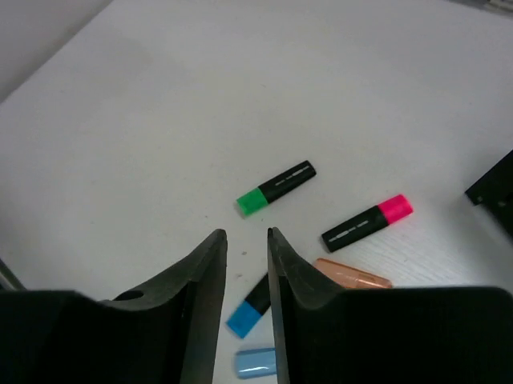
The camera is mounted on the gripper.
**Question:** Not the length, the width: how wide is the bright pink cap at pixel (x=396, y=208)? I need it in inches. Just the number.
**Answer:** 1.3

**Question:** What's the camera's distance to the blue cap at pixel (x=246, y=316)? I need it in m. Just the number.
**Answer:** 0.339

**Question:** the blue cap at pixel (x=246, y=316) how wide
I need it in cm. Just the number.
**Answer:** 3.2

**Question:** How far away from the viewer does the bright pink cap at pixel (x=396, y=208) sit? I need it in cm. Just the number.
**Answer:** 35.3

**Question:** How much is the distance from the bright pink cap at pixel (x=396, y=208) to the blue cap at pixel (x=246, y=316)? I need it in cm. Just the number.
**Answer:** 20.4

